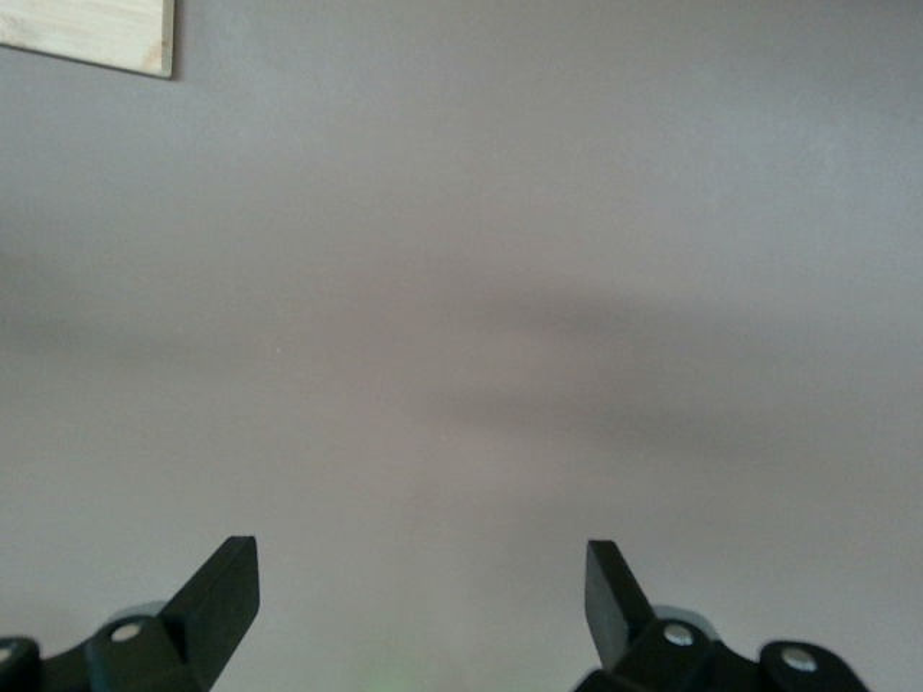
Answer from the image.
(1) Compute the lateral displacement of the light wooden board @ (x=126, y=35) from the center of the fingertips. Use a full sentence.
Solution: In the left-right direction, the light wooden board @ (x=126, y=35) is displaced from the claw by 0.237m left.
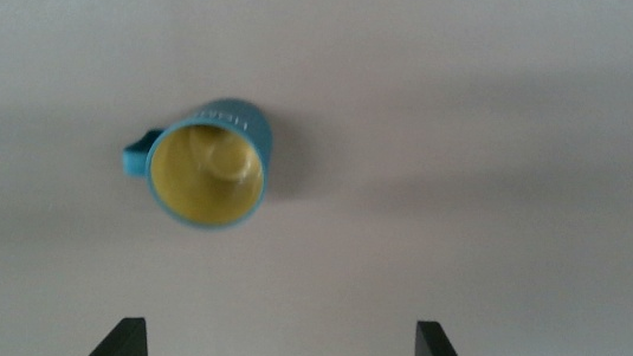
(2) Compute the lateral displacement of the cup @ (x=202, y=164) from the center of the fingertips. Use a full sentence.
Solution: In the left-right direction, the cup @ (x=202, y=164) is displaced from the claw by 0.087m left.
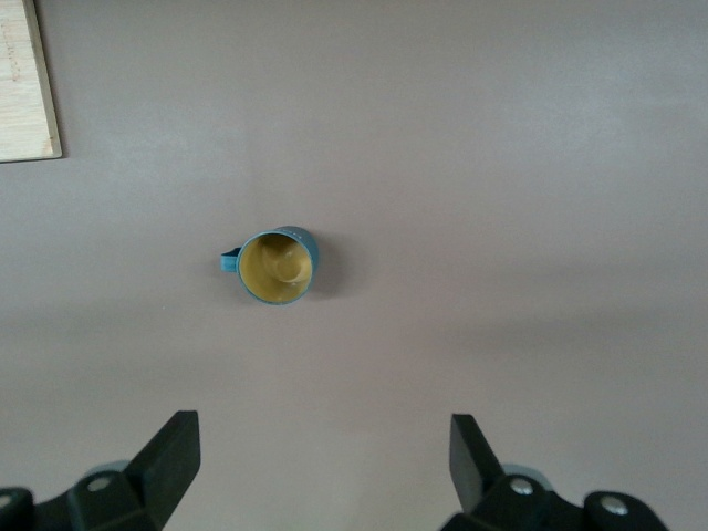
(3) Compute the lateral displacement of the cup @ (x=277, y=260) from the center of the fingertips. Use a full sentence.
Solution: In the left-right direction, the cup @ (x=277, y=260) is displaced from the claw by 0.088m left.
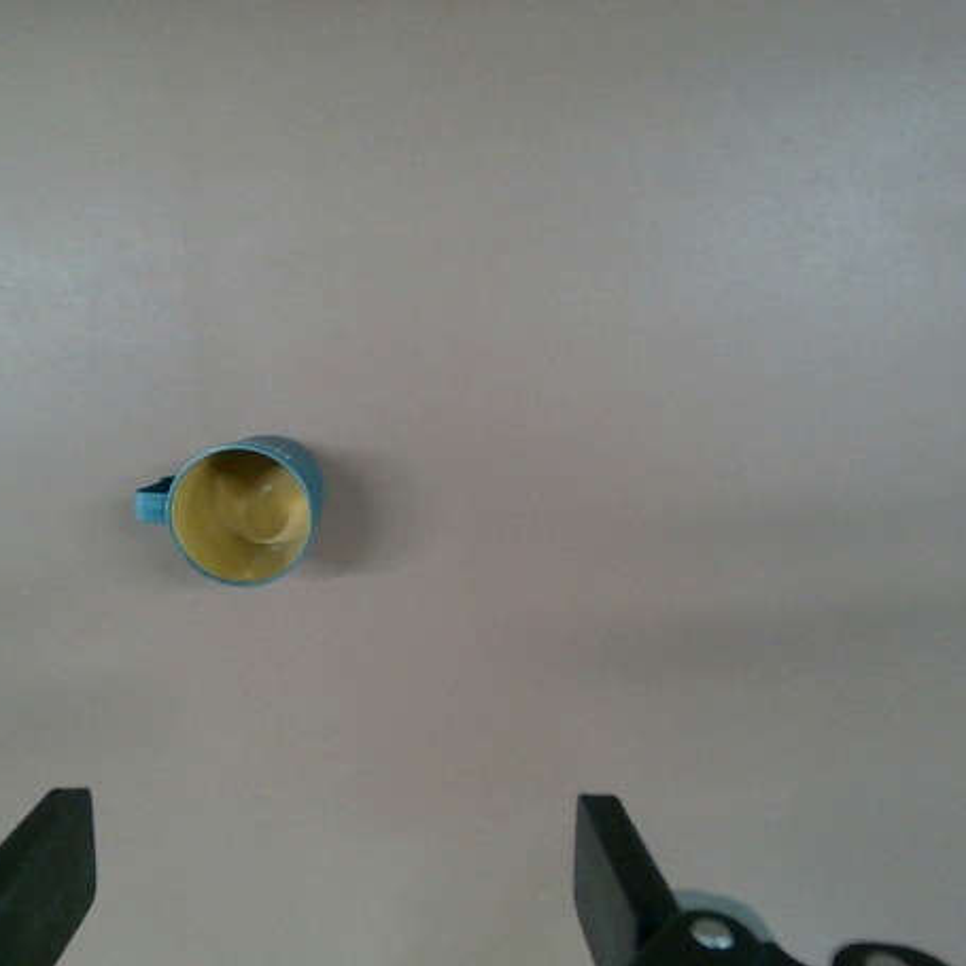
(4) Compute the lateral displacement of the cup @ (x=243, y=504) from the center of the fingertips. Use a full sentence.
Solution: In the left-right direction, the cup @ (x=243, y=504) is displaced from the claw by 0.088m left.
